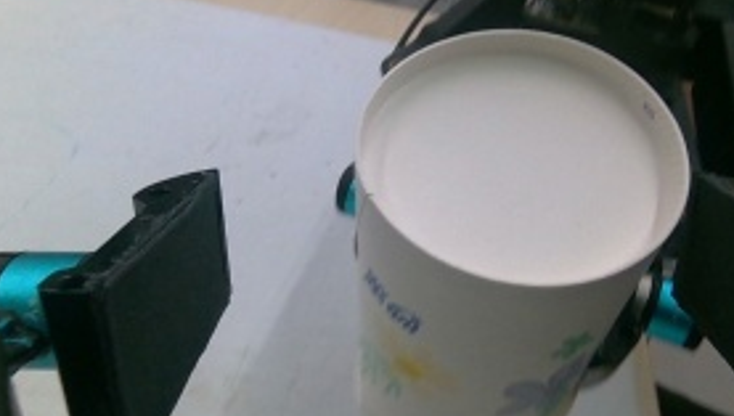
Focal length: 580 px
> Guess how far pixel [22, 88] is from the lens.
36.8cm.
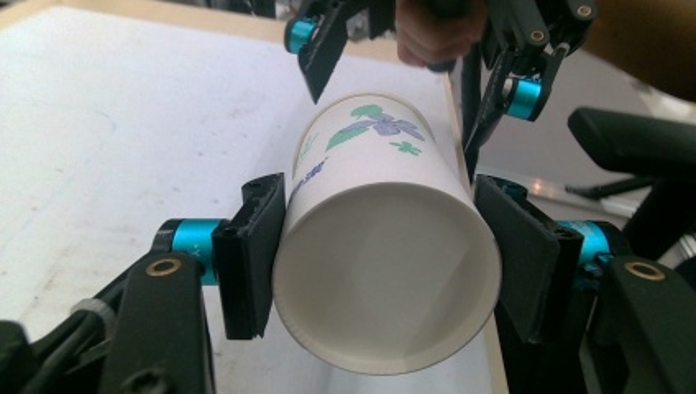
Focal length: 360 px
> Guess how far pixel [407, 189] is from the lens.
7.7cm.
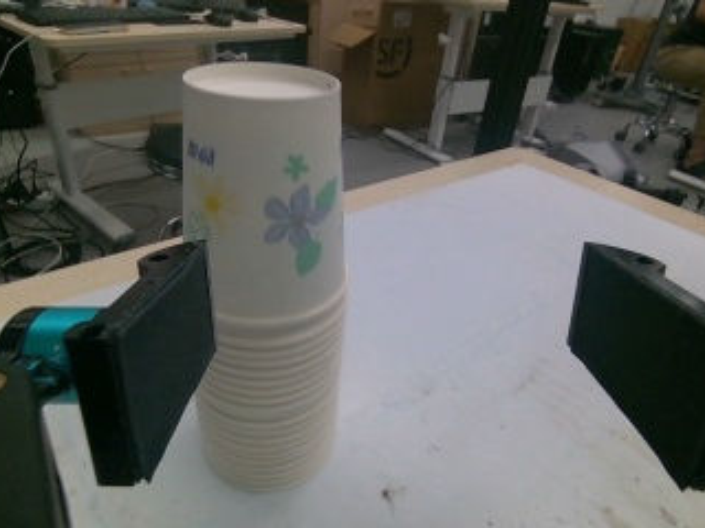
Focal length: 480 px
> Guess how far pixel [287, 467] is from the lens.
23.1cm.
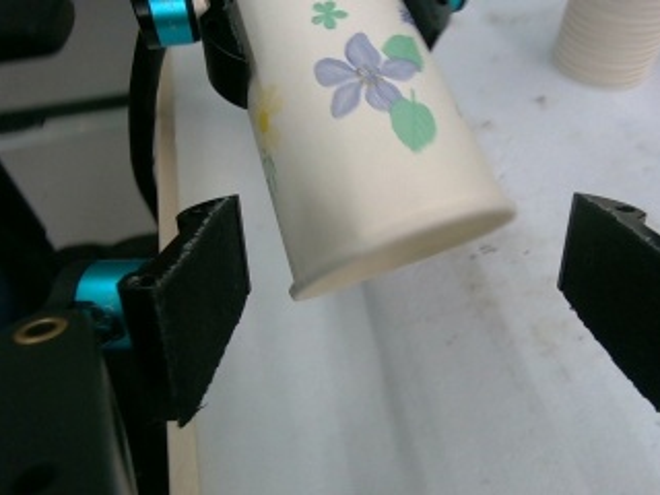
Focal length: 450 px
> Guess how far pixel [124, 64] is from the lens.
140.1cm.
